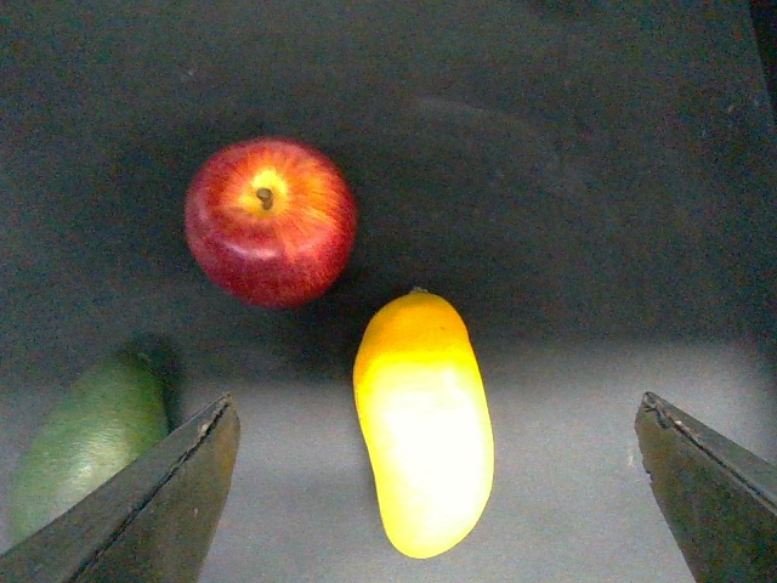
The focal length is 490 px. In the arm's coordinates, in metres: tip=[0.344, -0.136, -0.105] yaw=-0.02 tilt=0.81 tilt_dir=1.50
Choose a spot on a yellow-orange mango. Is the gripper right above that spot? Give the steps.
Yellow-orange mango: pixel (426, 426)
Going straight down, the gripper lands at: (392, 422)
Error right in the picture ≈ 0.015 m
Error up in the picture ≈ -0.002 m
Picture right, in the arm's axes = (cos(yaw), sin(yaw)) = (cos(-0.02), sin(-0.02)) = (1.000, -0.020)
Picture up, in the arm's axes = (-sin(yaw), cos(yaw)) = (0.020, 1.000)
Move = error right × picture right + error up × picture up = 0.015 × (1.000, -0.020) + (-0.002) × (0.020, 1.000) = (0.015, -0.002) m
Target = tip + move = (0.344, -0.136) + (0.015, -0.002) = (0.359, -0.138) m
Length of the move = √(0.015² + (-0.002)²) = 0.015 m
Lined up (within 0.02 m)? 0.015 < 0.02, so yes
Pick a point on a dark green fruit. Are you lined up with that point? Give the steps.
Dark green fruit: pixel (86, 437)
Going straight down, the gripper lands at: (392, 422)
Error right in the picture ≈ -0.124 m
Error up in the picture ≈ -0.008 m
Picture right, in the arm's axes = (cos(yaw), sin(yaw)) = (cos(-0.02), sin(-0.02)) = (1.000, -0.020)
Picture up, in the arm's axes = (-sin(yaw), cos(yaw)) = (0.020, 1.000)
Move = error right × picture right + error up × picture up = -0.124 × (1.000, -0.020) + (-0.008) × (0.020, 1.000) = (-0.124, -0.006) m
Target = tip + move = (0.344, -0.136) + (-0.124, -0.006) = (0.220, -0.142) m
Length of the move = √((-0.124)² + (-0.006)²) = 0.124 m
Lined up (within 0.02 m)? 0.124 ≥ 0.02, so no
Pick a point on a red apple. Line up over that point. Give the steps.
Red apple: pixel (268, 220)
Going straight down, the gripper lands at: (392, 422)
Error right in the picture ≈ -0.056 m
Error up in the picture ≈ 0.085 m
Picture right, in the arm's axes = (cos(yaw), sin(yaw)) = (cos(-0.02), sin(-0.02)) = (1.000, -0.020)
Picture up, in the arm's axes = (-sin(yaw), cos(yaw)) = (0.020, 1.000)
Move = error right × picture right + error up × picture up = -0.056 × (1.000, -0.020) + 0.085 × (0.020, 1.000) = (-0.054, 0.086) m
Target = tip + move = (0.344, -0.136) + (-0.054, 0.086) = (0.290, -0.050) m
Length of the move = √((-0.054)² + 0.086²) = 0.102 m
Already lined up (within 0.02 m)? 0.102 ≥ 0.02, so no
